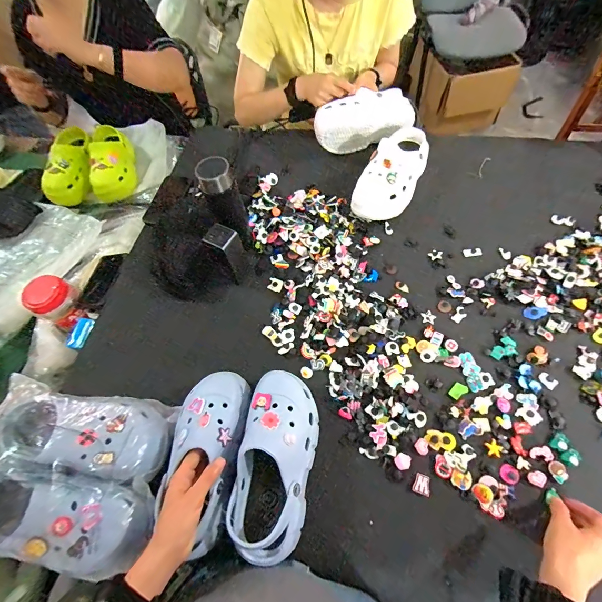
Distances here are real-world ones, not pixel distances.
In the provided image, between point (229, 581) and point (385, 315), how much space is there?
45.5cm

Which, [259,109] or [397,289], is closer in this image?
[397,289]

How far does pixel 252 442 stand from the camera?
0.424 metres

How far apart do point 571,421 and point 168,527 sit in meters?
0.605

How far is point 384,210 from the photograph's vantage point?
687mm

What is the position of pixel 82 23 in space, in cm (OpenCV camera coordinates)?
(-58.9, -75.0, 84.8)

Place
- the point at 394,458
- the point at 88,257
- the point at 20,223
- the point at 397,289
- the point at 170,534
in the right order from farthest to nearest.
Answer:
the point at 20,223, the point at 88,257, the point at 397,289, the point at 394,458, the point at 170,534

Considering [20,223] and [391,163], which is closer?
[391,163]

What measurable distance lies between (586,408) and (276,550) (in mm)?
523

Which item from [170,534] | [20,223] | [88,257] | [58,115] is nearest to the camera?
[170,534]

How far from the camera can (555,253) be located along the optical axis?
24.74 inches

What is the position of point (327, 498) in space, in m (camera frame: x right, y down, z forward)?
(0.040, 0.300, 0.477)

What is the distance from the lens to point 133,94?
3.271ft

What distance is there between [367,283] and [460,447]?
324 millimetres

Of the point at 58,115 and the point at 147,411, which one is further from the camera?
the point at 58,115

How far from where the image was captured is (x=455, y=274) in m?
0.636

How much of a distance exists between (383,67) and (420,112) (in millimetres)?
1136

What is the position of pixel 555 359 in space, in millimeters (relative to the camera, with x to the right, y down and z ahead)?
(433, 100, 534)

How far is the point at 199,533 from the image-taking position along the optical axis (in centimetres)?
40.0

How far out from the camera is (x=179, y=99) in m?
1.144

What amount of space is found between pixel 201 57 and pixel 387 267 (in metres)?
1.773

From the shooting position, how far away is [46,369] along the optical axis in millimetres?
639

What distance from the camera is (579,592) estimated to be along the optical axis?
0.346 metres
